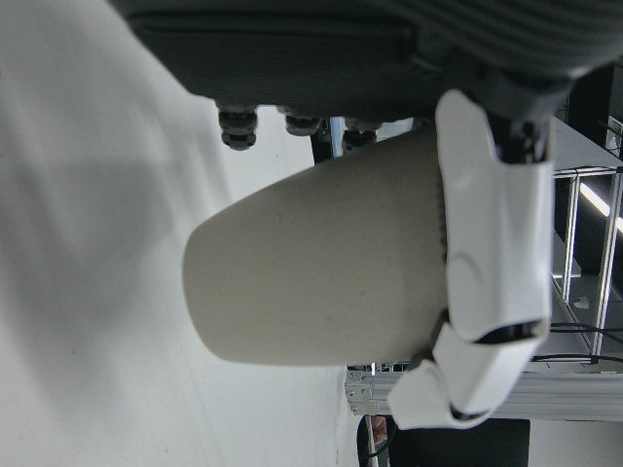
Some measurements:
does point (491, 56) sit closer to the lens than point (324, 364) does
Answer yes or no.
yes
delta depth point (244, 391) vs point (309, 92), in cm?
23 centimetres
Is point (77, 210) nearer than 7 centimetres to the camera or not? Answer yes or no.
no
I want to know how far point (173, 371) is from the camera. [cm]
23 centimetres
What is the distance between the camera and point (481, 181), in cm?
8 centimetres
